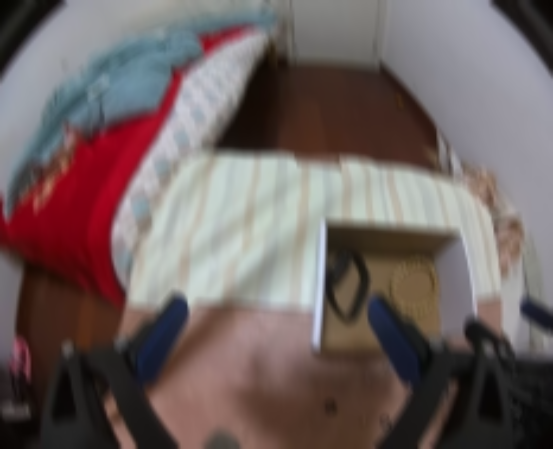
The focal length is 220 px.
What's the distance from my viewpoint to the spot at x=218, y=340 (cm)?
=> 21.5
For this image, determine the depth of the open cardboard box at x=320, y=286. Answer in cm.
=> 17.7
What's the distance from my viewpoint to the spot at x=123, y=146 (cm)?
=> 33.9
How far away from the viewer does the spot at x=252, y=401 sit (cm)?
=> 18.1
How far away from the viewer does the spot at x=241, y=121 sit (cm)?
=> 116.3
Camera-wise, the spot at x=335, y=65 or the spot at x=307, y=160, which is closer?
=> spot at x=307, y=160
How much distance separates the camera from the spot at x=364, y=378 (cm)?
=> 18.5
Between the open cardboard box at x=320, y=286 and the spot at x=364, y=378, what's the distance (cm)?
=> 13.4
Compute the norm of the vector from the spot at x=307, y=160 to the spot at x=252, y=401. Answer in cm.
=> 34.5
